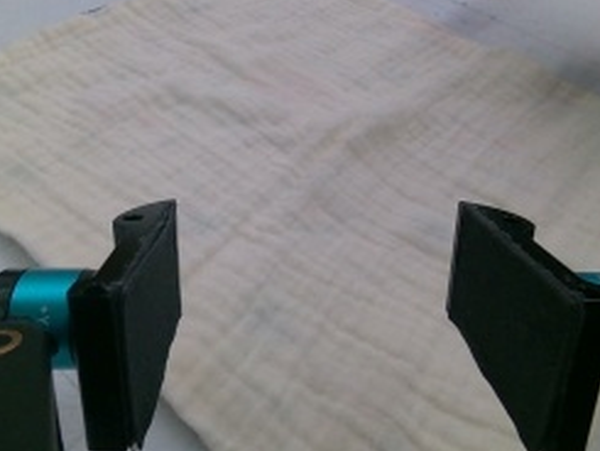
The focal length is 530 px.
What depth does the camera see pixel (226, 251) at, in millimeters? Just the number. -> 198
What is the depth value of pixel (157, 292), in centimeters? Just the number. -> 8.5
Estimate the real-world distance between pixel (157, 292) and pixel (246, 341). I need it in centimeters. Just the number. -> 9.4
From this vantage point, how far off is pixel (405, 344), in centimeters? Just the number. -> 18.6
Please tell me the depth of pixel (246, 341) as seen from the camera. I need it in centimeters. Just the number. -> 17.5
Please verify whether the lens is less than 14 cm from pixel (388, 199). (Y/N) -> N
